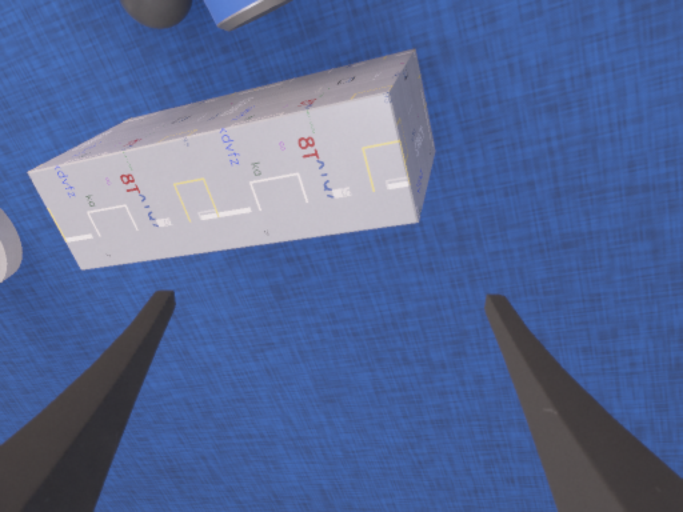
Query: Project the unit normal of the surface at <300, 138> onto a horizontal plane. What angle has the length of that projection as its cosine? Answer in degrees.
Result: 90
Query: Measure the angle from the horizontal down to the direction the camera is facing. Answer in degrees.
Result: 57
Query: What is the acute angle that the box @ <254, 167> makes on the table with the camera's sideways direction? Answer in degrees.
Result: 15
